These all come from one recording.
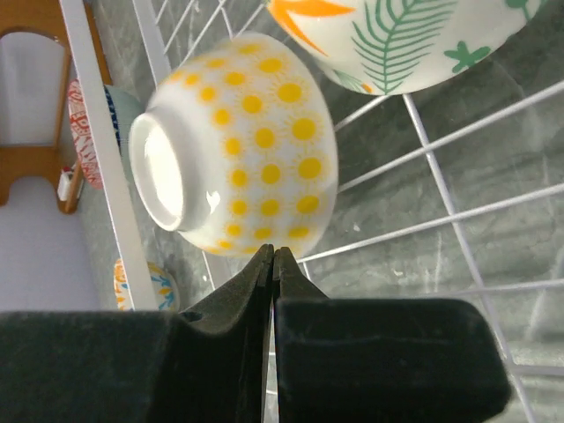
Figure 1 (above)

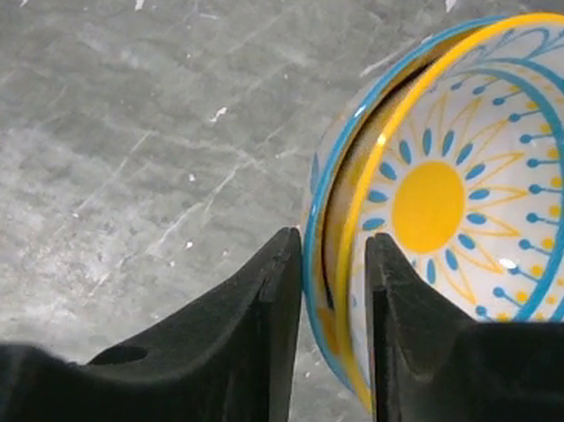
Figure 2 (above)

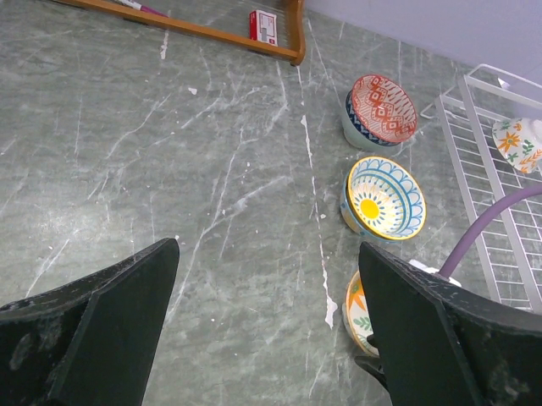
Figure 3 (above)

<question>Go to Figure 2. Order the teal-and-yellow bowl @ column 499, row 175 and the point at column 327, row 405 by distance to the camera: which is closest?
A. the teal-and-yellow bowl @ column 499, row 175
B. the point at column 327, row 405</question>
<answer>A.</answer>
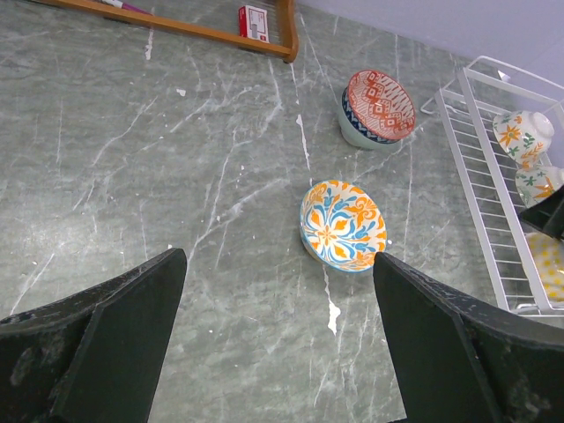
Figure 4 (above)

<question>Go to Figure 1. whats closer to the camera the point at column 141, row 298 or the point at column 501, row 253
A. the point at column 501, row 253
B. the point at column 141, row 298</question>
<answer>A.</answer>
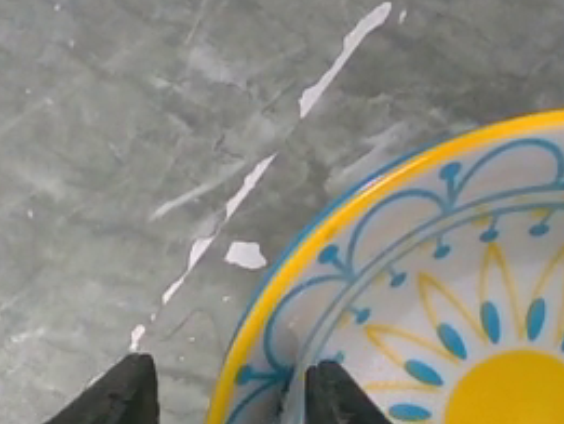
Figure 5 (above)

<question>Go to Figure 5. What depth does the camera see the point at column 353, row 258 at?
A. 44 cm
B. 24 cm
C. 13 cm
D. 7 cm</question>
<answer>C.</answer>
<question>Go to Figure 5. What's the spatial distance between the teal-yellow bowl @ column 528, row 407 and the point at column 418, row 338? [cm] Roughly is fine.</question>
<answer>3 cm</answer>
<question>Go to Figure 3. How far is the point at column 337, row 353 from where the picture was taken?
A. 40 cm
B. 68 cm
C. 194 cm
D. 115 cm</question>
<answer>A.</answer>
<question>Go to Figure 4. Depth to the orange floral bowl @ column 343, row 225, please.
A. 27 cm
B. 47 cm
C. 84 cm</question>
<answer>B.</answer>
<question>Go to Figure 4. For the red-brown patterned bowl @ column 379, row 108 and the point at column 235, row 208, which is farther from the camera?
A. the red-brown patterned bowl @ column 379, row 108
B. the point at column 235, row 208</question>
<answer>A.</answer>
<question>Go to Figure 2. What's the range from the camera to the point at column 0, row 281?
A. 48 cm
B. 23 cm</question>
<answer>B.</answer>
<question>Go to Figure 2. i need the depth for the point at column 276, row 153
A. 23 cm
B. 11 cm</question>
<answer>A.</answer>
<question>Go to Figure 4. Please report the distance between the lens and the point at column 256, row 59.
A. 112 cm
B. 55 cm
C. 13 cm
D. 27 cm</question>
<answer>B.</answer>
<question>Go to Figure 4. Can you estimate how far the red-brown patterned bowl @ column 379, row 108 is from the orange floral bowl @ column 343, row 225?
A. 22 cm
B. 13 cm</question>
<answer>A.</answer>
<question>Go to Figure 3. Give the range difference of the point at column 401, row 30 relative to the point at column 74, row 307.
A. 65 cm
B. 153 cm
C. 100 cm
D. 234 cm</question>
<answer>A.</answer>
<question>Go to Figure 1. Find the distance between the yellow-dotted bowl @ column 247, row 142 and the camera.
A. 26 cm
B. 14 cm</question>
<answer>B.</answer>
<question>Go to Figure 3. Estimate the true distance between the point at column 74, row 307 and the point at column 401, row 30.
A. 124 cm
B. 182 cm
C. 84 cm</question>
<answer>C.</answer>
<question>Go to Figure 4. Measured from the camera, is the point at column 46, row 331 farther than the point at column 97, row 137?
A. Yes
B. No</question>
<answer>B.</answer>
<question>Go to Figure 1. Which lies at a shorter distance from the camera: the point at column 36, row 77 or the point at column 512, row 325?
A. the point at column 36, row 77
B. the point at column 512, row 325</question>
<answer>B.</answer>
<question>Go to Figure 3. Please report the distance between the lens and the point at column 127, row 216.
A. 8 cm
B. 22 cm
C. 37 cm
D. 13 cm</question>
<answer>C.</answer>
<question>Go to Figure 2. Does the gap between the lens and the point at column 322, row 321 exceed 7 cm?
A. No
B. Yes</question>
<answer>B.</answer>
